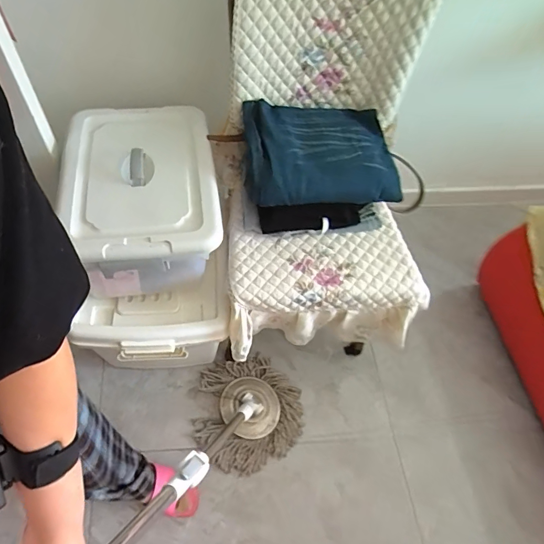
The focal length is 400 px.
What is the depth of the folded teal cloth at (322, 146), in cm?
87.2
